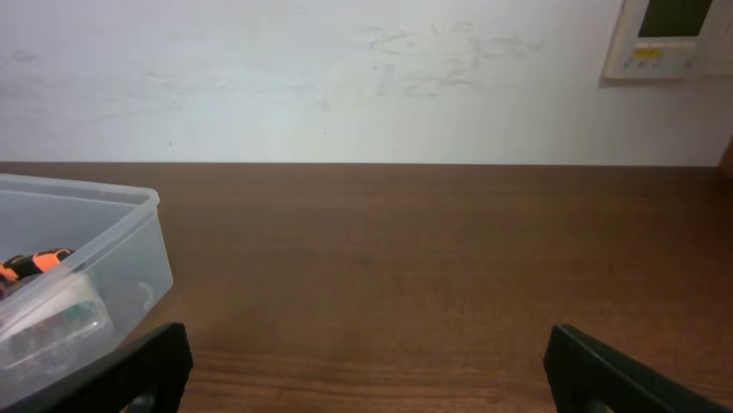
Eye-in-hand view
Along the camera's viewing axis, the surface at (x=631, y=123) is 22.8 inches out.
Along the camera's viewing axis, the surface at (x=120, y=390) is 2.7 inches out.
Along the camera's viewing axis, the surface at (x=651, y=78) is 21.3 inches out.
